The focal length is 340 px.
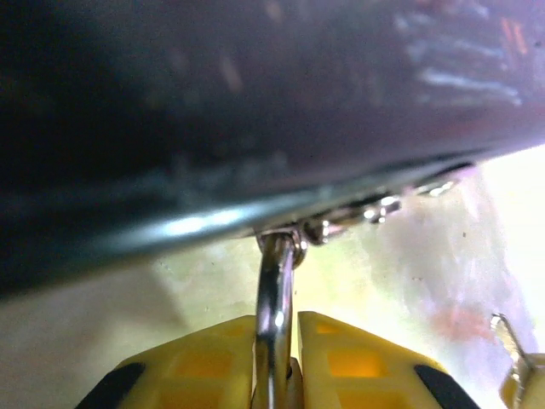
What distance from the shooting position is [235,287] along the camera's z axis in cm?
10.8

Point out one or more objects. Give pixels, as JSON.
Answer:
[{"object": "padlock", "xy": [274, 297]}]

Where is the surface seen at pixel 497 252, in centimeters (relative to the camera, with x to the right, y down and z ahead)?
(16.2, 3.5, 23.8)

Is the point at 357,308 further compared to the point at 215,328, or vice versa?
the point at 357,308

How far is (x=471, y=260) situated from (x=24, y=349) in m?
0.228

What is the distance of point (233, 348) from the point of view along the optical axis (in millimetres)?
70

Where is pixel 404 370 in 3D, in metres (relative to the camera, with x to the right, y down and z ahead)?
(0.025, 0.031, 0.062)

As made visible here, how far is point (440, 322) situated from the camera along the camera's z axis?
0.177 metres

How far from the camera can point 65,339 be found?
0.079 metres

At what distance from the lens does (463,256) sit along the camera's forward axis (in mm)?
206

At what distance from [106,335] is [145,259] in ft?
0.068

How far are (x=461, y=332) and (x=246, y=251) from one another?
5.82 inches

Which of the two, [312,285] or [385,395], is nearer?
[385,395]

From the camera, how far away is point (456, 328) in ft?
0.608

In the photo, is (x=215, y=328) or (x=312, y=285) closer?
(x=215, y=328)

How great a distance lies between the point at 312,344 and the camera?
0.072 meters

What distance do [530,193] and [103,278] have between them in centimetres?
36.1

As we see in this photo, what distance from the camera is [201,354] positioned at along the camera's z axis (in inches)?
2.81
